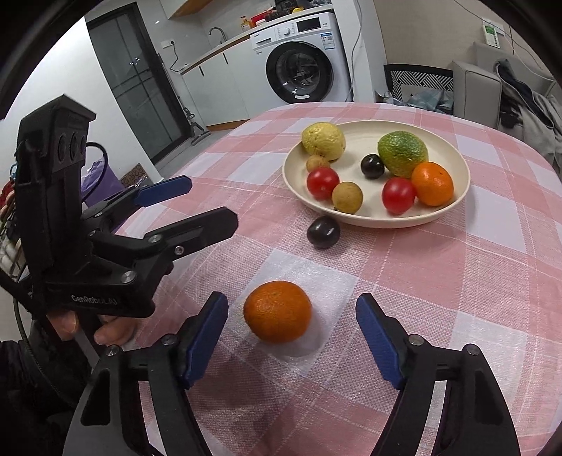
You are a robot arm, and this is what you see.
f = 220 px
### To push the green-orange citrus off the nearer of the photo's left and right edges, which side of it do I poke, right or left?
Left

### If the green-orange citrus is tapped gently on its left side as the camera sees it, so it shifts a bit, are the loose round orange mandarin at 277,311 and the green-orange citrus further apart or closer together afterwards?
Further apart

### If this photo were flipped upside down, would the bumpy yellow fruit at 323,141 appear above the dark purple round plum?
No

